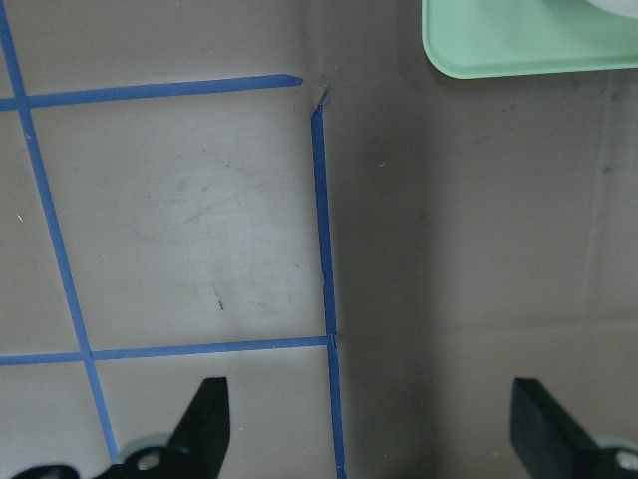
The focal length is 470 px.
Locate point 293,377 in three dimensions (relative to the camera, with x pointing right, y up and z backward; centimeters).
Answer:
(-3.4, -14.1, -47.4)

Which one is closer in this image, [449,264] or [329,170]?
[329,170]

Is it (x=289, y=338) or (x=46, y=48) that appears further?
(x=289, y=338)

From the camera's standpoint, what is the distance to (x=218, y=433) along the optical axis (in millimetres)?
121

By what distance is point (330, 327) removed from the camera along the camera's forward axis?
0.454 m

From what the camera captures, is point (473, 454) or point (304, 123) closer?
point (304, 123)

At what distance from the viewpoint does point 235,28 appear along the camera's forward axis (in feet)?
1.197

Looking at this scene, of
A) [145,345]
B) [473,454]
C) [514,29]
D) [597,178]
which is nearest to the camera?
[514,29]

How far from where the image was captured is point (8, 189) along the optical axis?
406 mm

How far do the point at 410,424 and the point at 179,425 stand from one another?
43.2cm

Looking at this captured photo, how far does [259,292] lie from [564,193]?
29.1 centimetres

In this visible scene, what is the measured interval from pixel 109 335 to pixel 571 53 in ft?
1.587

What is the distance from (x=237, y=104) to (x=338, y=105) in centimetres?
8.3

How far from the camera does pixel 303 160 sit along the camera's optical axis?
400mm

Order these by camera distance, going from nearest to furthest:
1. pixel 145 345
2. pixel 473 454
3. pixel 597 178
pixel 597 178
pixel 145 345
pixel 473 454

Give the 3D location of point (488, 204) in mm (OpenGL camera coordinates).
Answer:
(144, 31, -415)

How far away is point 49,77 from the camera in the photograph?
0.375m

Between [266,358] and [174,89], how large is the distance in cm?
26.4

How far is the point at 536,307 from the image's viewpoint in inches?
17.70

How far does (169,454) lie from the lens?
96mm

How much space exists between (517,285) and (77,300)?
0.419 meters

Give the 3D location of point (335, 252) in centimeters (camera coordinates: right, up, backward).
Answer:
(0.8, -1.3, -42.9)

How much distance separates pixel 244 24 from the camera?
1.194 ft
